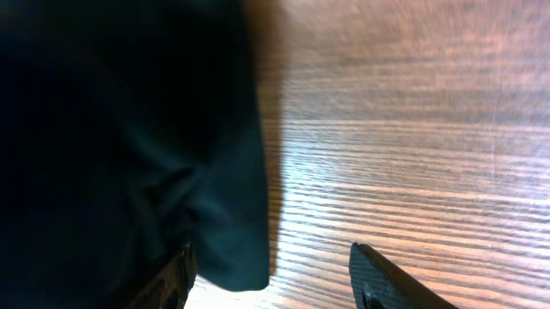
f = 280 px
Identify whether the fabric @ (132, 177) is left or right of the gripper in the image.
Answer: Left
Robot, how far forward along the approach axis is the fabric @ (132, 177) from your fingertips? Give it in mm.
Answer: ~86 millimeters
